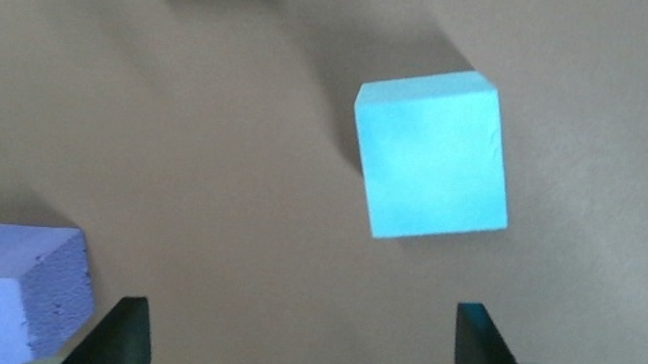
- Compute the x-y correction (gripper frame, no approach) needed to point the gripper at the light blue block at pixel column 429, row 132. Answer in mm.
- It's 49 mm to the right and 57 mm up in the gripper's frame.
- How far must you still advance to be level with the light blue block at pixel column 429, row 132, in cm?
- Something like 6.0 cm.
